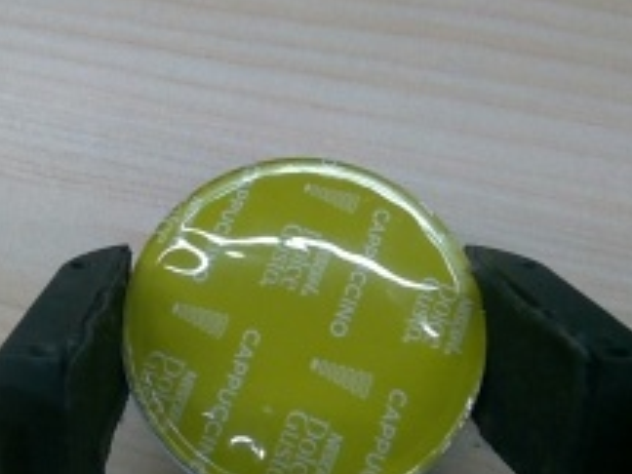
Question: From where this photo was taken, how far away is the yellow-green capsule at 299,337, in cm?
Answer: In camera coordinates, the yellow-green capsule at 299,337 has a depth of 9 centimeters.

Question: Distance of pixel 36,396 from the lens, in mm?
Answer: The camera is separated from pixel 36,396 by 64 millimeters.

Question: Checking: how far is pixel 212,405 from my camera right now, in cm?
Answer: From the lens, pixel 212,405 is about 8 centimeters away.

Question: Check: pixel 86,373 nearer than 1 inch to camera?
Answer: no

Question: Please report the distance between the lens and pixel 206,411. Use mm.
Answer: The range from the camera to pixel 206,411 is 83 millimeters.

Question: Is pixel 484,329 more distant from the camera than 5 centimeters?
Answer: yes

